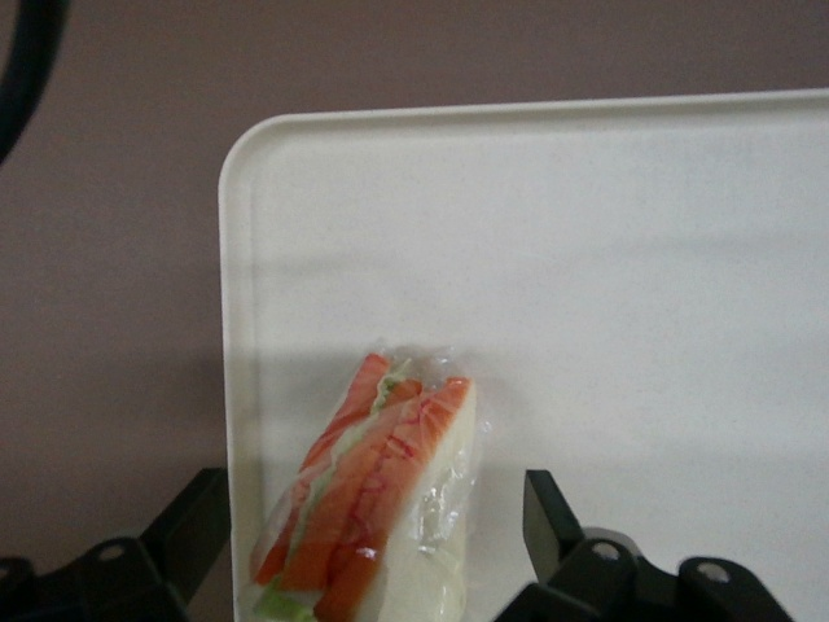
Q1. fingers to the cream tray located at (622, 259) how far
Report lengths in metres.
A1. It's 0.140 meters.

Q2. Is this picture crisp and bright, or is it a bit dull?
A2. It's a bit dull, with dim lighting and a slightly soft, grainy look.

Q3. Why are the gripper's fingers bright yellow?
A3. They aren't yellow; they're black.

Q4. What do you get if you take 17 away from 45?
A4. 28

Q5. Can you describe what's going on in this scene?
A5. A clear-wrapped item that looks like a sandwich, with orange-red and pale layers and a bit of green, lies in a pale, round-cornered tray. The tray sits on a brownish surface, and two black gripper fingers reach in from the bottom of the view.

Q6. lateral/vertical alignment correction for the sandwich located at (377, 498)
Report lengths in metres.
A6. About 0.001 meters left and 0.004 meters down.

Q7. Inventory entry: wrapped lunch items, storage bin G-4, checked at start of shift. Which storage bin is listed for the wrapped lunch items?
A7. The wrapped lunch items are listed in storage bin G-4.

